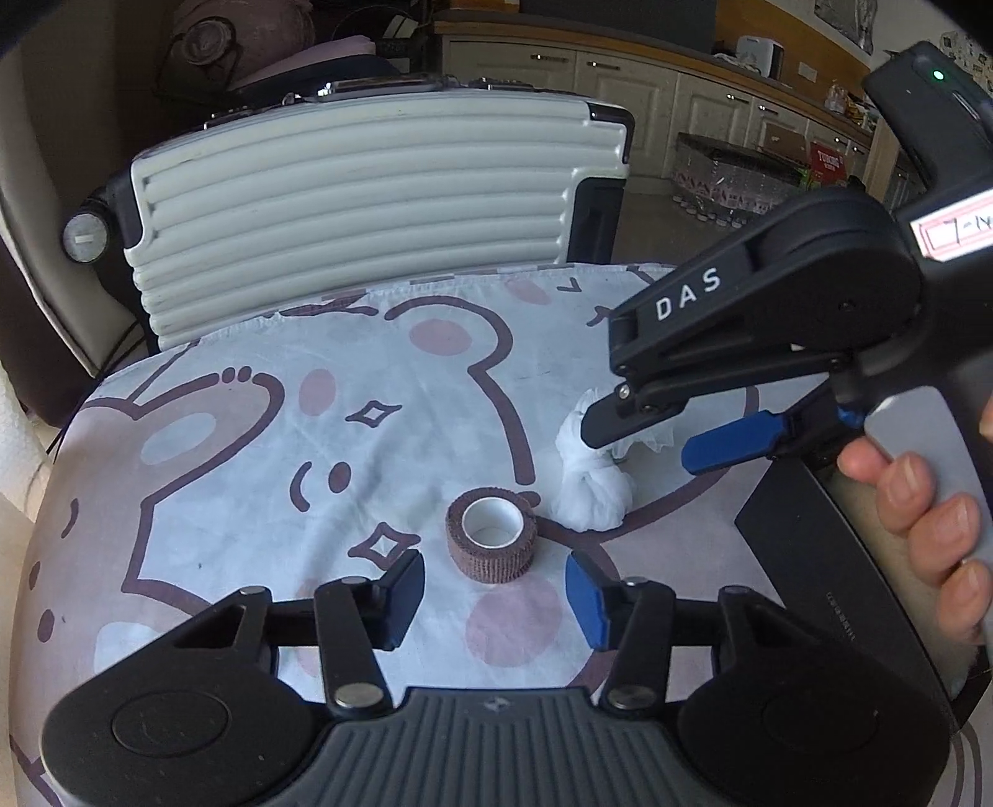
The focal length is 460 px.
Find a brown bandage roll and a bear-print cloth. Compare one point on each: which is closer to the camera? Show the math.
Brown bandage roll: at (491, 525), depth ≈ 22.8 cm
Bear-print cloth: at (284, 452), depth ≈ 27.7 cm
Compare the depths: 22.8 < 27.7
Answer: brown bandage roll
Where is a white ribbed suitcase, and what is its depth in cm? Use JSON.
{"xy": [270, 208], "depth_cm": 31.0}
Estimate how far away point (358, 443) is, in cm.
28.2
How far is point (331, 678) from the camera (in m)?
0.06
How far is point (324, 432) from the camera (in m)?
0.29
